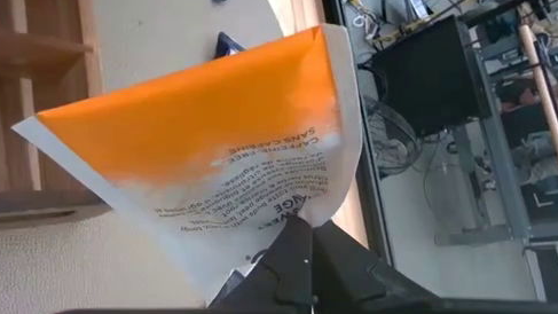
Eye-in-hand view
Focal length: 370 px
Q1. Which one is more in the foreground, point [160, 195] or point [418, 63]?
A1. point [160, 195]

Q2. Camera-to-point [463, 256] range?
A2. 2.69 metres

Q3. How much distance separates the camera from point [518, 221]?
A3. 2.28 metres

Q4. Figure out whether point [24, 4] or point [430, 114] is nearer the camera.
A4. point [24, 4]

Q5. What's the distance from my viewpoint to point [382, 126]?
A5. 1.36 metres

